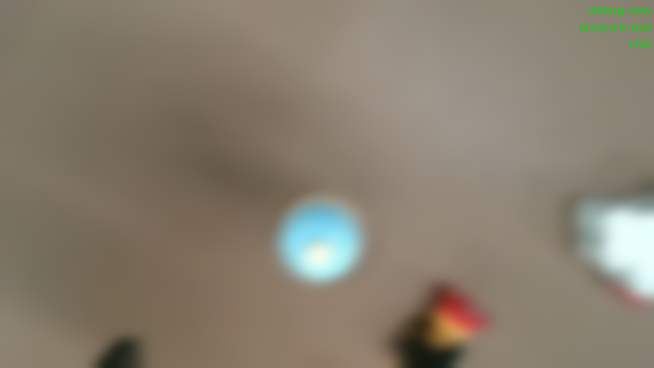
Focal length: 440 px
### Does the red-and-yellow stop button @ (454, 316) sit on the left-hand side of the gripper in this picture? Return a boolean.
false

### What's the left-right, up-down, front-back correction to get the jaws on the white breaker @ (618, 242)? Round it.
right 23 cm, up 1 cm, forward 13 cm

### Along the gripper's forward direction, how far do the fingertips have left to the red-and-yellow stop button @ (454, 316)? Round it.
around 15 cm

